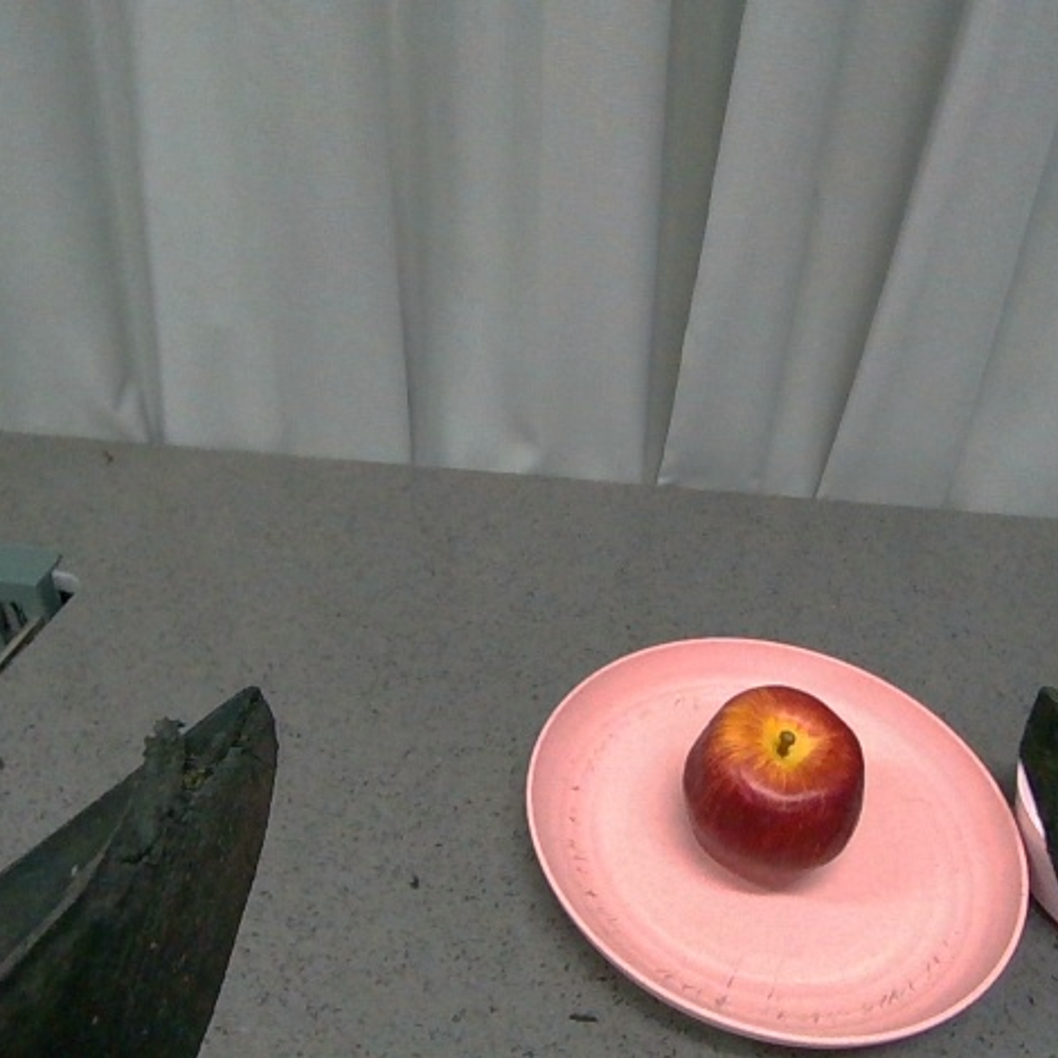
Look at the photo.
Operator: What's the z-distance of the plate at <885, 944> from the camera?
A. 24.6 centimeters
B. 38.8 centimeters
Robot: B.
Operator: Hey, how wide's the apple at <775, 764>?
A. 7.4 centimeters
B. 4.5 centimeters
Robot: A.
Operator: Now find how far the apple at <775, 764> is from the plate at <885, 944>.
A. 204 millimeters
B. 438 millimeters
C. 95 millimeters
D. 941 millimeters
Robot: C.
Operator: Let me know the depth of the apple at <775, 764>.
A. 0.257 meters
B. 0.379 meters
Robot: B.
